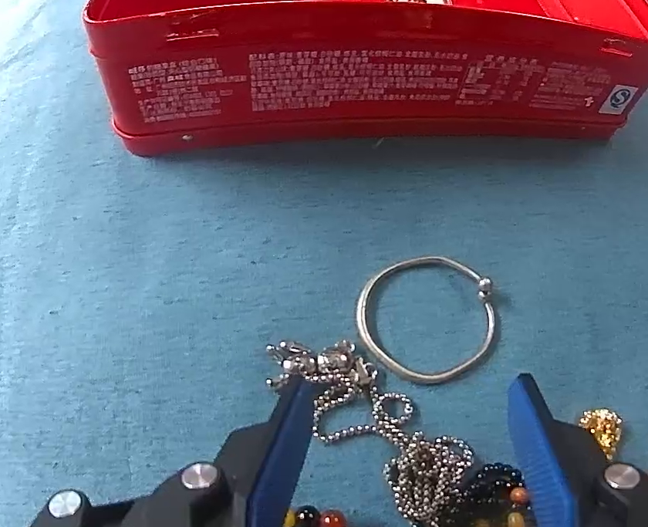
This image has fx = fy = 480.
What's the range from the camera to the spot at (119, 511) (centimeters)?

7.9 cm

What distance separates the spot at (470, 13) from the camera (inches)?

5.6 in

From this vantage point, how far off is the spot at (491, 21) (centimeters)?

14.6 cm

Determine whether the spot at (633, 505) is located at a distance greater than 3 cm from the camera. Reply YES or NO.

YES

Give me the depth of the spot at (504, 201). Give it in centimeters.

18.8 cm

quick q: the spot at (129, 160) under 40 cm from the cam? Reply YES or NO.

YES

